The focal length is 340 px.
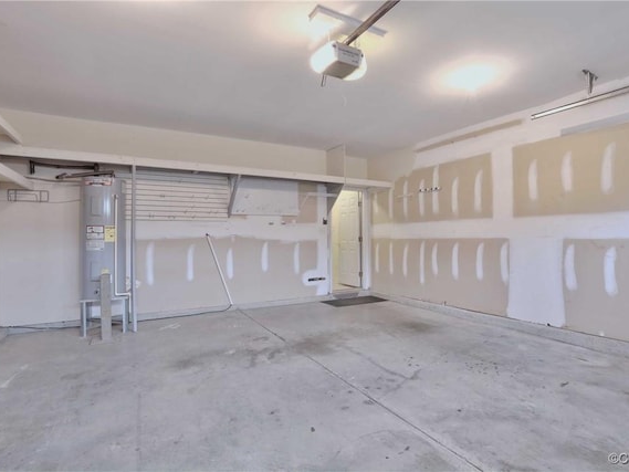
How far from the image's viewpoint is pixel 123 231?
4514 millimetres

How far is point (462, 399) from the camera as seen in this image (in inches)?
94.7

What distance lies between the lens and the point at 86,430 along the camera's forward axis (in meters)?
2.09

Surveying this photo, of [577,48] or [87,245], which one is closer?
[577,48]

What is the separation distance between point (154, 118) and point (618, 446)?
5438 mm

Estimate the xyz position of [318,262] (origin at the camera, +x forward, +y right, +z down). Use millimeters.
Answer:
(6285, 87, 489)

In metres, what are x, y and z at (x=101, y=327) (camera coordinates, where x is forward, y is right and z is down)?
(4.16, -2.55, 1.10)

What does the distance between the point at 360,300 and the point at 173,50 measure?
477 centimetres

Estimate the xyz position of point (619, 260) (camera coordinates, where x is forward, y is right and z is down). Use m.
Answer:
(3.34, 3.06, 0.24)

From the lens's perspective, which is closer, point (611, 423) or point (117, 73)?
point (611, 423)

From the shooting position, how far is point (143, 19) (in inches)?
97.8

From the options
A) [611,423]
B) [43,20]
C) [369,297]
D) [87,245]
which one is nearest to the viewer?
[611,423]

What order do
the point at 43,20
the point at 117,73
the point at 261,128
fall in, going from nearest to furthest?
the point at 43,20 < the point at 117,73 < the point at 261,128

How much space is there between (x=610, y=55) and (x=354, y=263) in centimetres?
506

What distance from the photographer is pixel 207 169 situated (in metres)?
4.74

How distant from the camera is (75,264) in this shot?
4516mm

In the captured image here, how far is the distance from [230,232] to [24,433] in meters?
3.67

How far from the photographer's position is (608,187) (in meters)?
3.41

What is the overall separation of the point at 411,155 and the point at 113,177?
450 centimetres

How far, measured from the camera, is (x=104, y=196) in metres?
4.27

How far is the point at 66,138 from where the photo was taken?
456 centimetres

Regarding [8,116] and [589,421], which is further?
[8,116]

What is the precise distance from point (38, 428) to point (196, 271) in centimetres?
318
